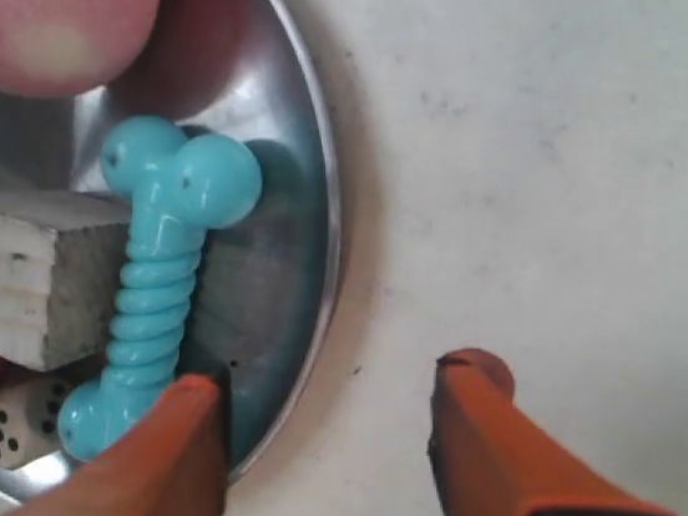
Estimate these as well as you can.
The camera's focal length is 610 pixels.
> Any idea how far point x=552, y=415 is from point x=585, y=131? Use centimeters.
8.2 centimeters
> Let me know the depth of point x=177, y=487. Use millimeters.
84 millimeters
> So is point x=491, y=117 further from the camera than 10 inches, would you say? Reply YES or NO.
NO
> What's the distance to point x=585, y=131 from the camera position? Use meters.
0.169 meters
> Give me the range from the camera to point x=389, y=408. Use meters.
0.204 meters
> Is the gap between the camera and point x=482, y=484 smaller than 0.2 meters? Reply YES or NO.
YES
